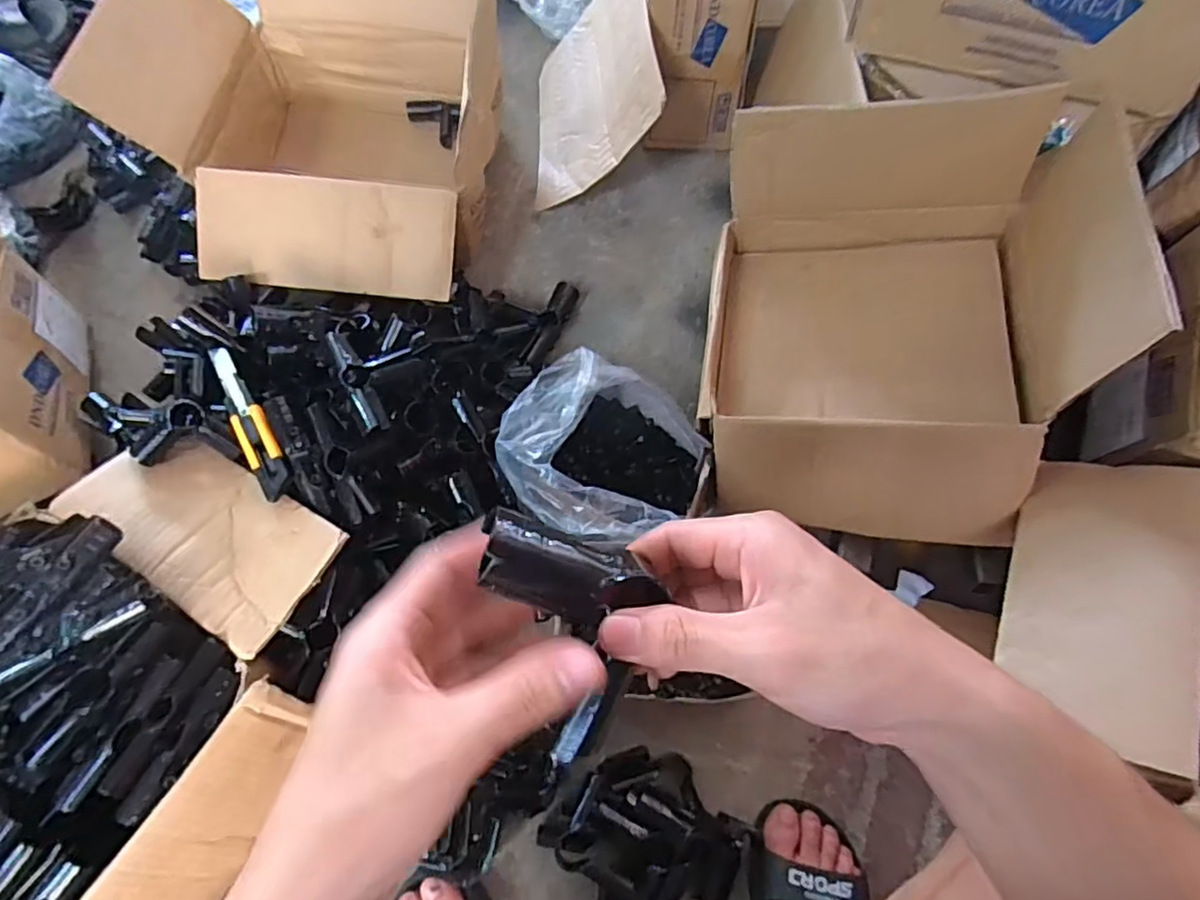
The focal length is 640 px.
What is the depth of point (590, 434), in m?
0.66
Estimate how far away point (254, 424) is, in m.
0.66
